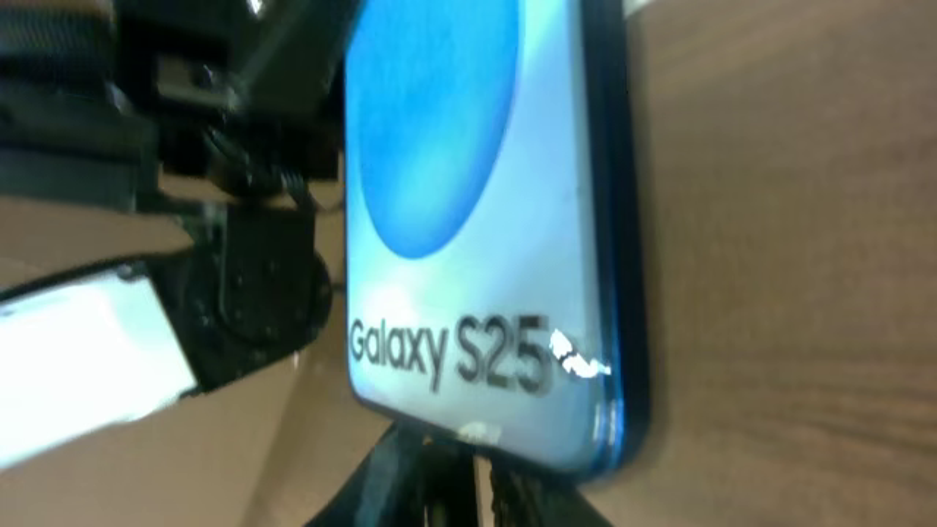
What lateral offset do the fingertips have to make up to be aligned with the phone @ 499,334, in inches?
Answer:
right 0.2
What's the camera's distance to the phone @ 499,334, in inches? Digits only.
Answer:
2.4
